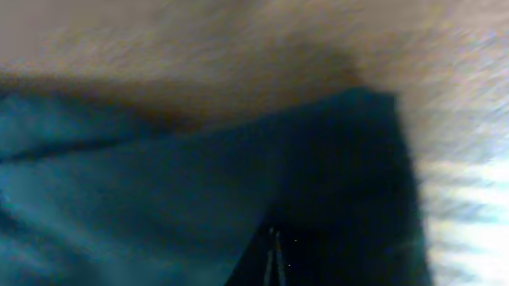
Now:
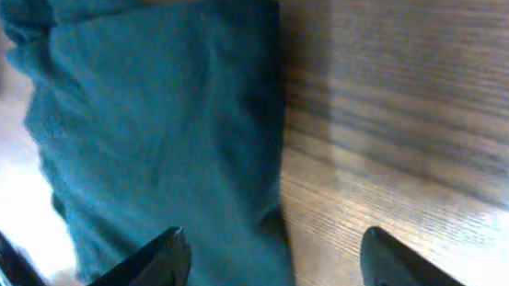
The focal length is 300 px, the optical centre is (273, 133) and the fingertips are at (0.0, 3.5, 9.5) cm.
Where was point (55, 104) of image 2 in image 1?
[20, 266]
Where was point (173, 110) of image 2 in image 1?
[228, 269]
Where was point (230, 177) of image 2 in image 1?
out of view
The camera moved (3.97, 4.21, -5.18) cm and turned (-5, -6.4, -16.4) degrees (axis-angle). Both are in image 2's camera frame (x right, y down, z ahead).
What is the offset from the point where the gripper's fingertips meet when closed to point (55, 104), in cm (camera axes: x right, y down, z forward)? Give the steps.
Match in image 1: (20, 266)
Lens distortion: small
Without the rotation = (20, 266) rotated by (5, 6.4, 16.4) degrees = (57, 163)
Disparity in y = 163 - 104 = 59 px
Pixels from centre = 163 - 133 = 30 px
Depth = (focal length * move down - pixels from centre * move ahead) / disparity = (300 * 4.21 - 30 * (-5.18)) / 59 = (1263 - (-155.4)) / 59 = 1418.4 / 59 = 24.0 cm
Right of the camera: about -17.6 cm
Down from the camera: about -2.4 cm
From the fingertips = (right, down, depth) - fingertips = (-17.6, -2.4, 24.0) - (0.0, 3.5, 9.5) = (-17.6, -5.9, 14.5) cm
Would the fingertips close on that exact spot? no
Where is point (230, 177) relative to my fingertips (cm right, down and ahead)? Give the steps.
Match in image 1: out of view, so can't triangulate
Depth by eye: about 14.2 cm
Right of the camera = (x - centre x) * depth / focal length = (230 - 273) * 14.2 / 300 = -2.0 cm
Down from the camera = (y - centre y) * depth / focal length = (177 - 133) * 14.2 / 300 = 2.1 cm
From the fingertips = (right, down, depth) - fingertips = (-2.0, 2.1, 14.2) - (0.0, 3.5, 9.5) = (-2.0, -1.4, 4.7) cm
Would the fingertips close on that exact spot? no
